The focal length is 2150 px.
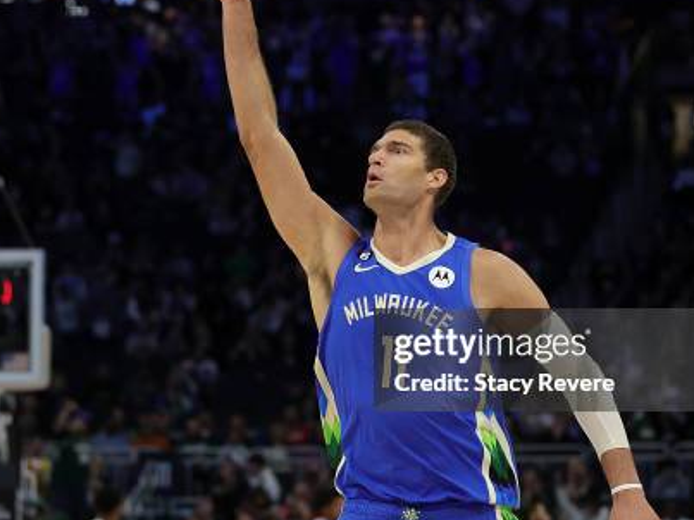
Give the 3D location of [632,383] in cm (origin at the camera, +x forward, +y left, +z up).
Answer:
(1171, -155, -67)

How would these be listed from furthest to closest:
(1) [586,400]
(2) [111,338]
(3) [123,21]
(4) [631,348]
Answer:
1. (3) [123,21]
2. (2) [111,338]
3. (4) [631,348]
4. (1) [586,400]

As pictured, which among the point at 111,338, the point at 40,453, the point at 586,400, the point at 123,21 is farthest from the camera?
the point at 123,21

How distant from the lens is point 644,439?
2165 cm

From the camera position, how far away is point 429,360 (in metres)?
6.43

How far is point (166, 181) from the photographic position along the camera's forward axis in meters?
29.5

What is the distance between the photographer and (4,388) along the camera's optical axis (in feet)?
53.9

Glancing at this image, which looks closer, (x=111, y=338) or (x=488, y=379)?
(x=488, y=379)

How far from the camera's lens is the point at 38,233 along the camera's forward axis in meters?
28.5

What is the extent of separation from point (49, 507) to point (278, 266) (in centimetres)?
943

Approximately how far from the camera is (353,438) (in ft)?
21.3

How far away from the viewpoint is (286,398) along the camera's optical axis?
25535 mm

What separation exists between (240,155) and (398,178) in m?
23.2

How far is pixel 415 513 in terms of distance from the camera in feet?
21.0

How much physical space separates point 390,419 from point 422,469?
0.58 ft

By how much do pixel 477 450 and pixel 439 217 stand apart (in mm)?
22023

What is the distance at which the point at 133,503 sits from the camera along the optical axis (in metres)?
21.1

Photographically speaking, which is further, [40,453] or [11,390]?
[40,453]

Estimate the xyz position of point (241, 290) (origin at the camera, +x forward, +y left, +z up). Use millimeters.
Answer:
(27631, 1350, -388)

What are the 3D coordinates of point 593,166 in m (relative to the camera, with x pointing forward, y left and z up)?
(29.71, -3.39, 1.29)

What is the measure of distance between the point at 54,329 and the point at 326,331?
20.6 m

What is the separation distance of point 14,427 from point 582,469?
5.94 meters

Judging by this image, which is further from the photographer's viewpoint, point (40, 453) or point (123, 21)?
point (123, 21)
